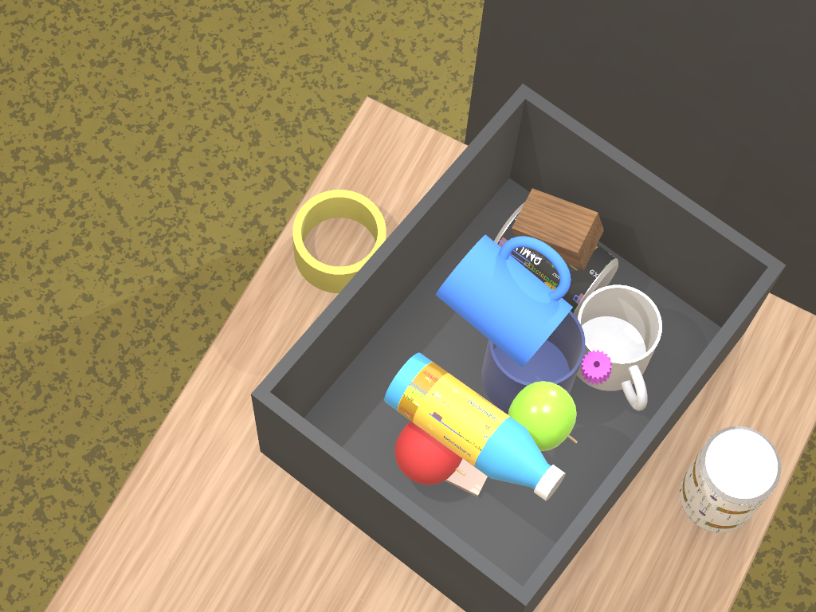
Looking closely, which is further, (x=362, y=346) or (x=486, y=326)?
(x=362, y=346)

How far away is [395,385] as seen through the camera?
1.487m

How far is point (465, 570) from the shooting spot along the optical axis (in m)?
1.434

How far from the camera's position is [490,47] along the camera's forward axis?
2.248m

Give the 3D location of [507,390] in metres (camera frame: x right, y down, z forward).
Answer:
(0.094, 0.080, 1.576)

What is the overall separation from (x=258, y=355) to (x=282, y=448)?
0.143 metres

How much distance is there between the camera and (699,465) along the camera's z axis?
1.516 metres

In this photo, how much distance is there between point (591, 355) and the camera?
1553mm

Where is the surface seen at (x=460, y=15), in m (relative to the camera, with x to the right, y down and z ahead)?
(0.084, -0.465, 2.663)

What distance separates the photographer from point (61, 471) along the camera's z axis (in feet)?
7.735

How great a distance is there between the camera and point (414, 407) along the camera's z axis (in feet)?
4.868

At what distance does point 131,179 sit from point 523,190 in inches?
38.42

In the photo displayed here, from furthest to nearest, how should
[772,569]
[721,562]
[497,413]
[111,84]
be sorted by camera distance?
[111,84] → [772,569] → [721,562] → [497,413]

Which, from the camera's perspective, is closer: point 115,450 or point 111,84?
point 115,450

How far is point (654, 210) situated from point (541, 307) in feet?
0.544

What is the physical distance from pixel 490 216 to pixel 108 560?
0.516 metres

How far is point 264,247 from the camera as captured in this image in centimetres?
249.9
